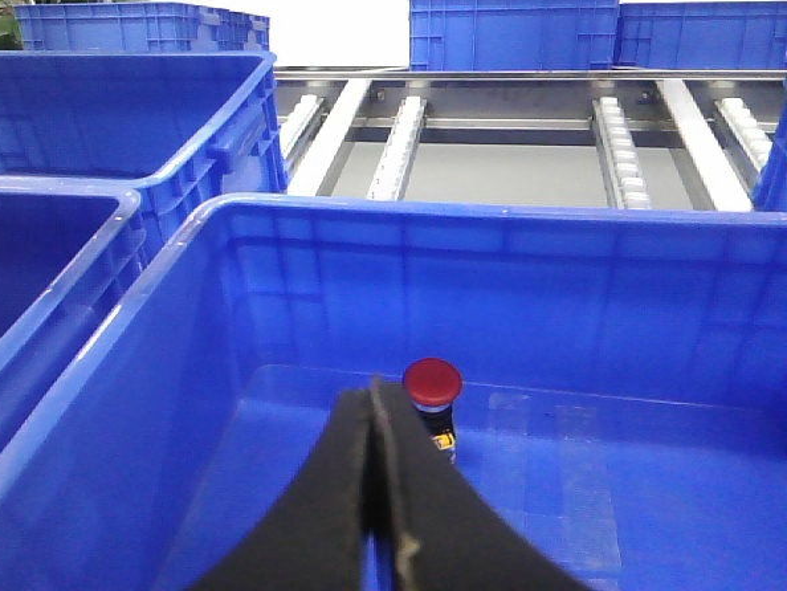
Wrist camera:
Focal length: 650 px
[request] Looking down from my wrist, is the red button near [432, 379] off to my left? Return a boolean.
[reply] false
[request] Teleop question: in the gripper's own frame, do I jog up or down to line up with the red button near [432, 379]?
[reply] down
